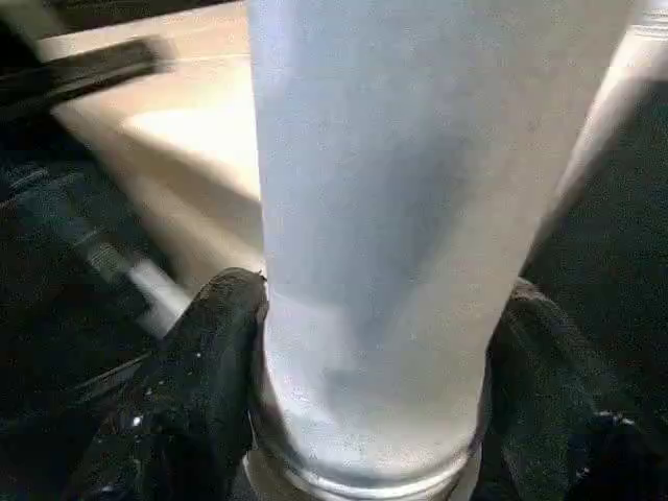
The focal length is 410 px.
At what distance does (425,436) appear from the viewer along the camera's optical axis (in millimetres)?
72

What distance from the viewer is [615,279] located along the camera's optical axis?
0.189 m

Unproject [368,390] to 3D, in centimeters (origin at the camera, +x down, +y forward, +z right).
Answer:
(2.2, 6.5, 0.5)

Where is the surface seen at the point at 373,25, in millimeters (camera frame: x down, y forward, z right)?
(-21, 38, 3)

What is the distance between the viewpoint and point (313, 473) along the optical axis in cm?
7.7

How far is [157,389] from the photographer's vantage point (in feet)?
0.208

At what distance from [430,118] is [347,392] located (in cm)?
4.4

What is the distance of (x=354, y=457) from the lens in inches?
2.87

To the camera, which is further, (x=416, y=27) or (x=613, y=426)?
(x=613, y=426)

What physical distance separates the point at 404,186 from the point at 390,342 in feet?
0.080

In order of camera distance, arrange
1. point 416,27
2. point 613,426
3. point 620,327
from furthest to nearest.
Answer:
point 620,327
point 613,426
point 416,27

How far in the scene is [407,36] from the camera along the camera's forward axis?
0.038m

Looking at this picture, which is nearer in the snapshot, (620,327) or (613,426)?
(613,426)

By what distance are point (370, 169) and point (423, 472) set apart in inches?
2.32

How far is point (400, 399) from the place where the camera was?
66 millimetres

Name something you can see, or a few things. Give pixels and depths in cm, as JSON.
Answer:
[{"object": "tube", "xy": [407, 209], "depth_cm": 4.7}]

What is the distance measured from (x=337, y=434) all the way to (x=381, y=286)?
3.3cm

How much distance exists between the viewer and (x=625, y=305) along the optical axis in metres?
0.186
